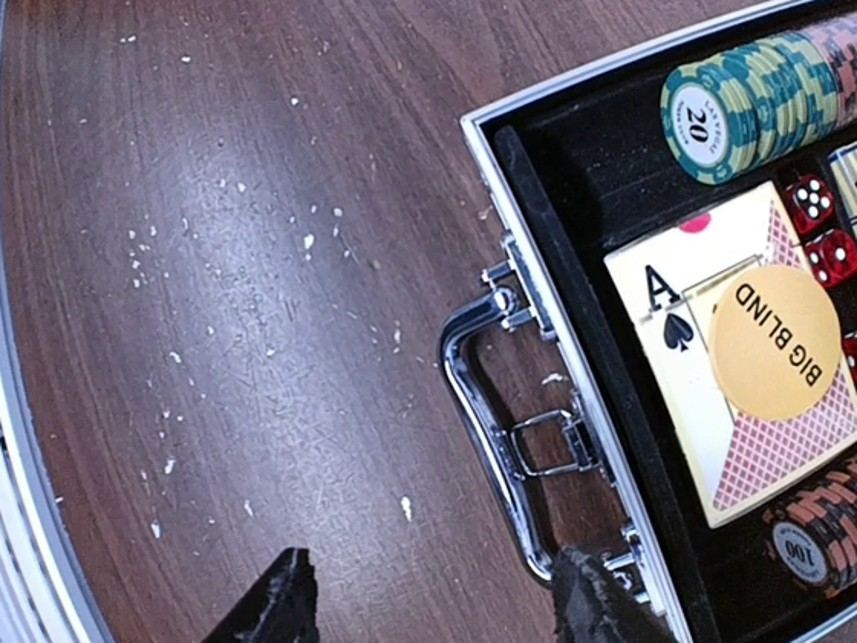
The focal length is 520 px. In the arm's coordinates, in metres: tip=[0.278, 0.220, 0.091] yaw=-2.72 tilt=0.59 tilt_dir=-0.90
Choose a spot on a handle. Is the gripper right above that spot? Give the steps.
Handle: at (496, 306)
Going straight down, the gripper lands at: (473, 489)
Error right in the picture: about 0.010 m
Error up in the picture: about 0.060 m
Picture right, in the arm's axes = (cos(yaw), sin(yaw)) = (cos(-2.72), sin(-2.72)) = (-0.912, -0.409)
Picture up, in the arm's axes = (-sin(yaw), cos(yaw)) = (0.409, -0.912)
Move = error right * picture right + error up * picture up = 0.010 * (-0.912, -0.409) + 0.060 * (0.409, -0.912) = (0.015, -0.059) m
New position = tip + move = (0.278, 0.220) + (0.015, -0.059) = (0.293, 0.161) m
Distance to move = sqrt(0.015^2 + (-0.059)^2) = 0.061 m
Lined up (within 0.02 m)? 0.061 >= 0.02, so no
